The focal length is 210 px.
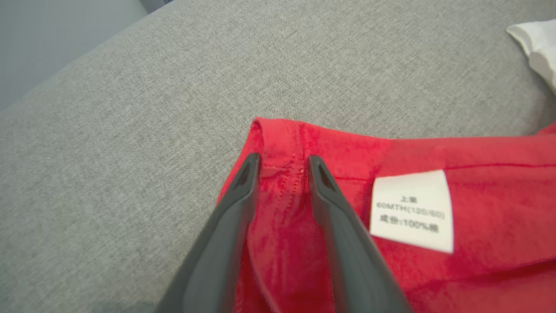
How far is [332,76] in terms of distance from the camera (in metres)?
0.117

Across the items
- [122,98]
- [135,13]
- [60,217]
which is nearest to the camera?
[60,217]

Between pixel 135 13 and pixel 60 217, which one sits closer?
pixel 60 217

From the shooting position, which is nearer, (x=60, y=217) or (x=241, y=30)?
(x=60, y=217)

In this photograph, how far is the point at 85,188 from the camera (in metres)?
0.100

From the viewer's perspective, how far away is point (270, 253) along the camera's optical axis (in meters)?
0.089

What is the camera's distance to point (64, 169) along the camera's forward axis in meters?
0.105

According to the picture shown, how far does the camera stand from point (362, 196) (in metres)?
0.093

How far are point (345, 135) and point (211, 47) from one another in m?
0.097

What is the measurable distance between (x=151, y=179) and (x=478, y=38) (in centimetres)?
20.6

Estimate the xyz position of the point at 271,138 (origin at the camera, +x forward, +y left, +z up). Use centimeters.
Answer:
(10.2, 0.3, 0.6)

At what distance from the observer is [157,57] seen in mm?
129

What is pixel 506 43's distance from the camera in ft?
0.408

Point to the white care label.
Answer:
(412, 211)

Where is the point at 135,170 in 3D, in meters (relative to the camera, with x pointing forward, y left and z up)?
(0.102, 0.070, -0.010)

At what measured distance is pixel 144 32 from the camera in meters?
0.140

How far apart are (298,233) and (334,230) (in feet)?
0.096

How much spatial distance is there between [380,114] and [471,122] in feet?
0.159
